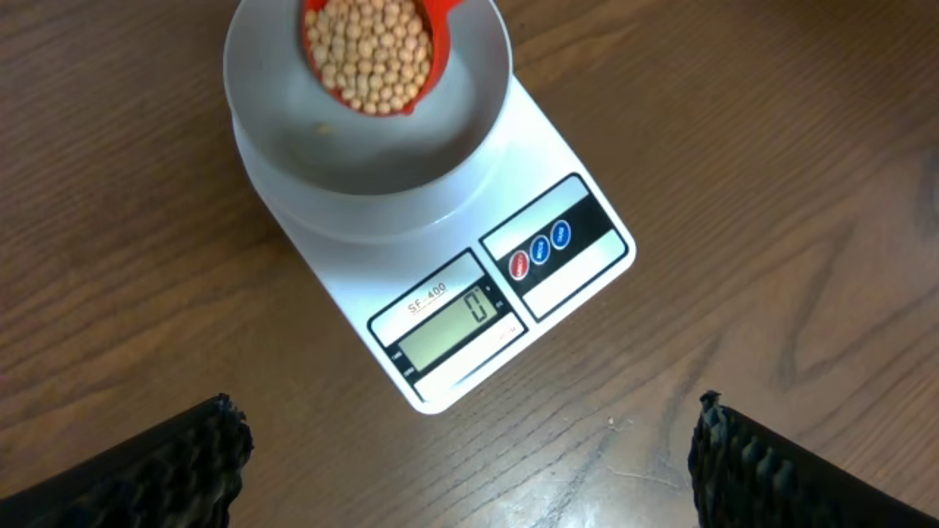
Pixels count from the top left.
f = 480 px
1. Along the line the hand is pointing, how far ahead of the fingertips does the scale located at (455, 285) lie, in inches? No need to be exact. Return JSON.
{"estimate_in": 6}
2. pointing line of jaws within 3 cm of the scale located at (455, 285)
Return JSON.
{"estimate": false}
